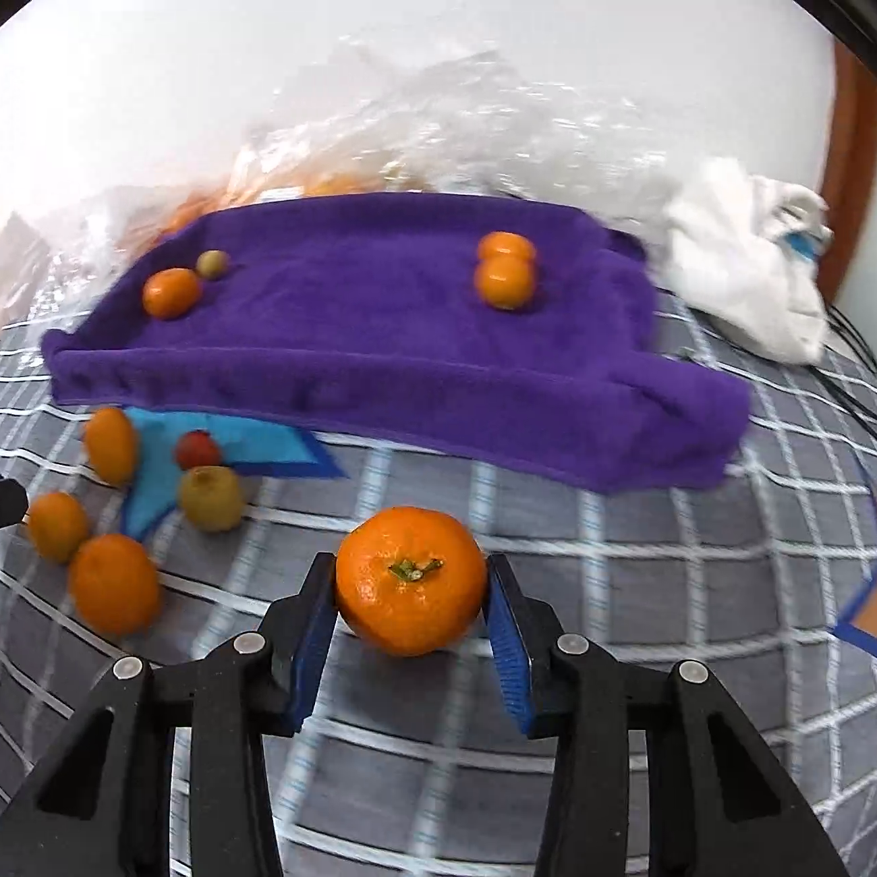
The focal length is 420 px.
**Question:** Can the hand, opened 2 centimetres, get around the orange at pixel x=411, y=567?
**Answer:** no

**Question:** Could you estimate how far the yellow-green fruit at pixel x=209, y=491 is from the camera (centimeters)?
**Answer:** approx. 14.3 centimetres

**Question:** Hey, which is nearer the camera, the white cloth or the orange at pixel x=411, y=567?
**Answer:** the orange

